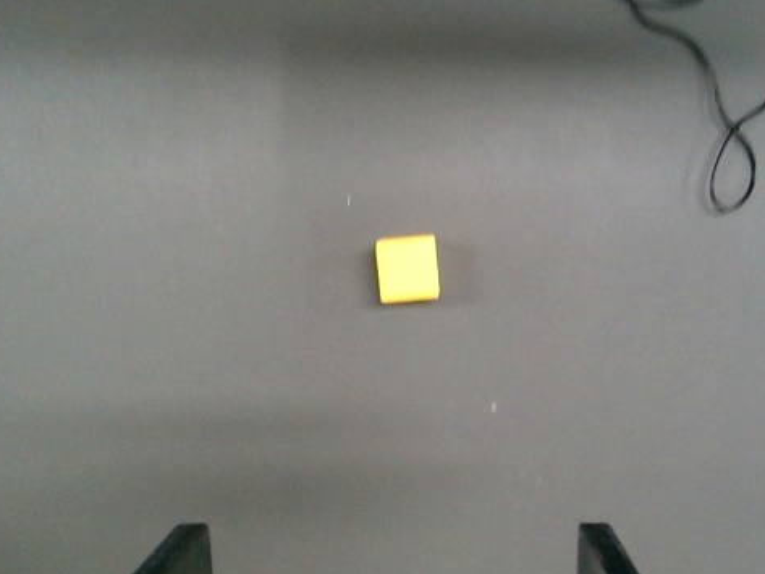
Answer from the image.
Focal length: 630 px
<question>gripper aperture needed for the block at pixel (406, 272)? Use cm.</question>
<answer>5.7</answer>
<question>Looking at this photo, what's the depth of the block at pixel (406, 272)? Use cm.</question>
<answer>55.0</answer>
